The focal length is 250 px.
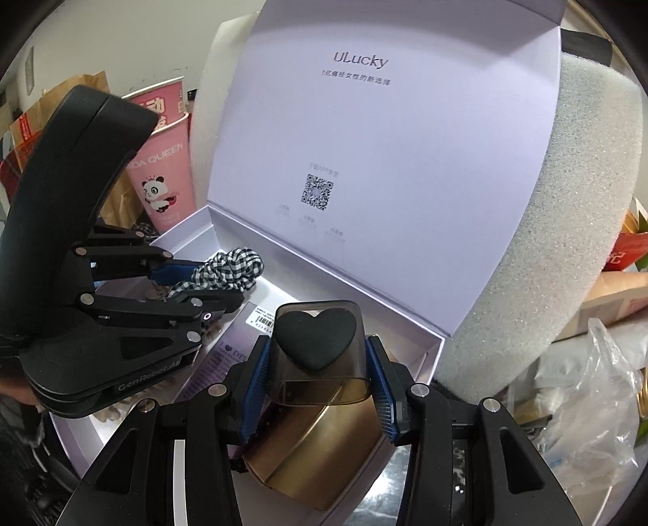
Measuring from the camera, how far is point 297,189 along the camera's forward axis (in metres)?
0.154

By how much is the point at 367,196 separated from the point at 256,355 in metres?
0.100

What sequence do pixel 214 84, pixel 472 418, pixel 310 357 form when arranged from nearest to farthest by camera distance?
pixel 472 418, pixel 310 357, pixel 214 84

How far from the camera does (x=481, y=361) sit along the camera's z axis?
13.1 cm

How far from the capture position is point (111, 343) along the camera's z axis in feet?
0.221

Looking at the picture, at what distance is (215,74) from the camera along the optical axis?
161 millimetres

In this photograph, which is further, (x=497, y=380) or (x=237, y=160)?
(x=237, y=160)

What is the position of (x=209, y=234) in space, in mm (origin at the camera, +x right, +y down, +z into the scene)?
(-106, -40, 223)

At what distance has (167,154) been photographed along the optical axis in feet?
0.609

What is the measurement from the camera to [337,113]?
123mm

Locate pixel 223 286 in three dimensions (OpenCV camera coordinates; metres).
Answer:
(-0.064, 0.007, 0.158)

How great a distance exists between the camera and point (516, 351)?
0.366 feet

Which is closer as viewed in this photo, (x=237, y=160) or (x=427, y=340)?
(x=427, y=340)

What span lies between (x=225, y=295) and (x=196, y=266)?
3.1cm

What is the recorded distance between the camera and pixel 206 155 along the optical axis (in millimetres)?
204

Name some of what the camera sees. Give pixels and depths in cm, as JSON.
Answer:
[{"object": "black heart", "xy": [318, 338], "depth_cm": 9.9}, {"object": "smoky translucent case", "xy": [319, 364], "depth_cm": 9.2}, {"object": "gold tin", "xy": [319, 457], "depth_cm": 9.8}]

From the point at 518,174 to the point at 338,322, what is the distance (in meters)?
0.114

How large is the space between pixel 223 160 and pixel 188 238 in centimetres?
7.8
